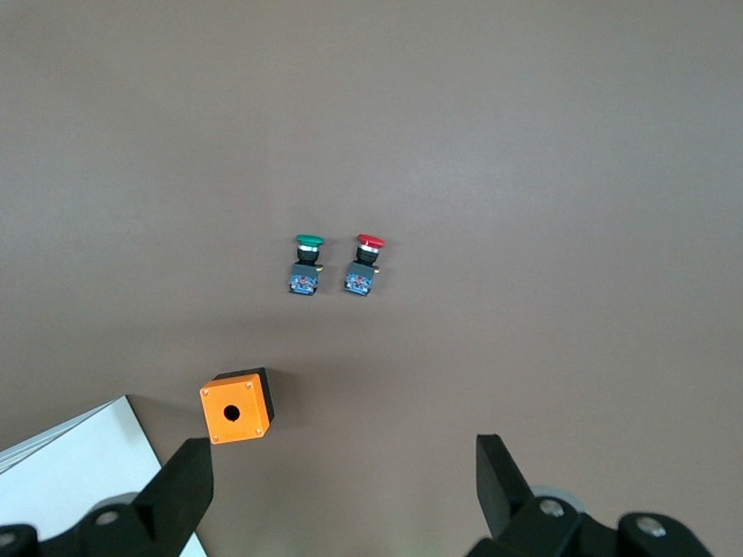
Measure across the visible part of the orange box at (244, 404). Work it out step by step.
Real size ≈ 8.8 cm
Opposite edges: (205, 412), (271, 399)
Apparent size = √((271 − 205)² + (412 − 399)²) = 67 px
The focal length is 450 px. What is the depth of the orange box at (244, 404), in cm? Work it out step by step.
Depth = focal length × real size ÷ apparent size = 450 × 8.8 ÷ 67 = 59.1 cm
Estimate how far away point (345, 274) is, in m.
0.630
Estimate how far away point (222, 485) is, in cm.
67.1
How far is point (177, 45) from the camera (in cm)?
59.9
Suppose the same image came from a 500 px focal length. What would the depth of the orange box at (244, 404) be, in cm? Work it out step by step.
Depth = focal length × real size ÷ apparent size = 500 × 8.8 ÷ 67 = 65.7 cm
